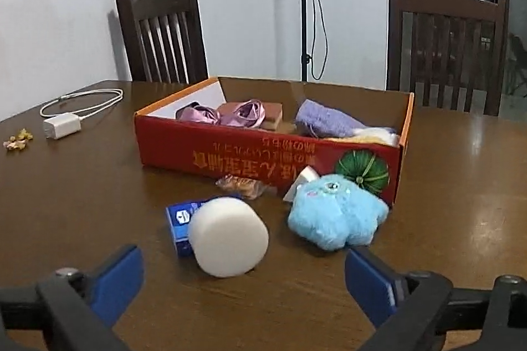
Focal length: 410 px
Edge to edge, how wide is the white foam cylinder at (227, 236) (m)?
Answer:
0.059 metres
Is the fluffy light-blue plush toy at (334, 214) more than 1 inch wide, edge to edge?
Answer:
yes
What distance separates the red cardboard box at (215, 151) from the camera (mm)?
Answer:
477 millimetres
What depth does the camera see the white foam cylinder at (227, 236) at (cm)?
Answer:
31.4 centimetres
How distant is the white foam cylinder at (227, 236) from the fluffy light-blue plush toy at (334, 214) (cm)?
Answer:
10.2 centimetres
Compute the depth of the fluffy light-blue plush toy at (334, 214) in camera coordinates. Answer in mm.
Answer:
356 millimetres
